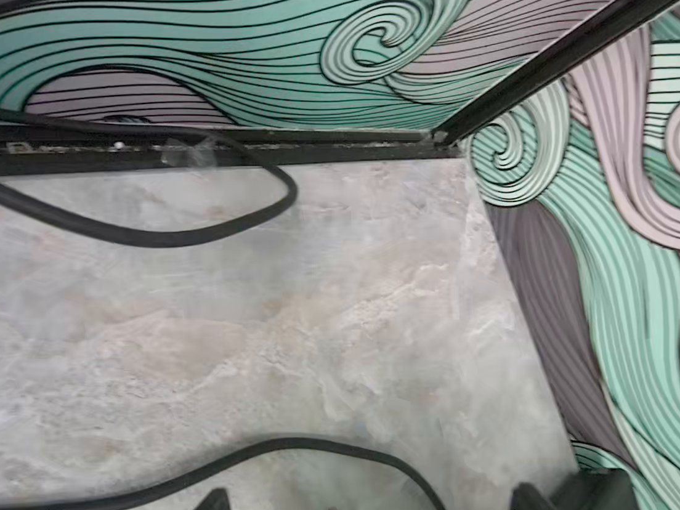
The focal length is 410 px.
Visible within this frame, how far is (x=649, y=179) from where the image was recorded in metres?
0.446

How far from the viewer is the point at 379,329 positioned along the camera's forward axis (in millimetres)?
369

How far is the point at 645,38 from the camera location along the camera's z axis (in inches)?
16.75

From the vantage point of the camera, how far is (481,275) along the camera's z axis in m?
0.498

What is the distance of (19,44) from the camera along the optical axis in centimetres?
23.4

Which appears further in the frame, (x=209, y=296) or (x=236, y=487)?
(x=209, y=296)

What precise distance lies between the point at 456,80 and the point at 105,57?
0.354 metres

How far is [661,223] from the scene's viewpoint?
0.445 metres

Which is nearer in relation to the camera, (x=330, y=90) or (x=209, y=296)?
(x=209, y=296)

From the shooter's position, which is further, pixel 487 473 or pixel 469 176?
pixel 469 176

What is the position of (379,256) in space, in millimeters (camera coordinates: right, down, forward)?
(39, 2, 397)

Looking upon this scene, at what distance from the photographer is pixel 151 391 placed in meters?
0.251

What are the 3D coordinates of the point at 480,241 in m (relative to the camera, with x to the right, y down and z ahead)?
(0.182, -0.016, 0.520)

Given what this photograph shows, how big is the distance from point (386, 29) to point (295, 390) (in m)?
0.275

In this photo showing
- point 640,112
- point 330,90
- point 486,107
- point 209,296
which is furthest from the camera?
point 486,107

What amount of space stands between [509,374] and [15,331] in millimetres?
453

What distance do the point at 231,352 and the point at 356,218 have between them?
0.554 feet

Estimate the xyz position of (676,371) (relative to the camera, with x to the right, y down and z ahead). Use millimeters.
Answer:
(403, 131, 460)

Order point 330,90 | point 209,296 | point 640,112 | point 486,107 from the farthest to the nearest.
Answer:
point 486,107 → point 640,112 → point 330,90 → point 209,296

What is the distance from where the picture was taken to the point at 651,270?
0.461 m

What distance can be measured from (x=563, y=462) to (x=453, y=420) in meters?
0.215

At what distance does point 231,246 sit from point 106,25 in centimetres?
14.0

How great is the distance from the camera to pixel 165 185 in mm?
291
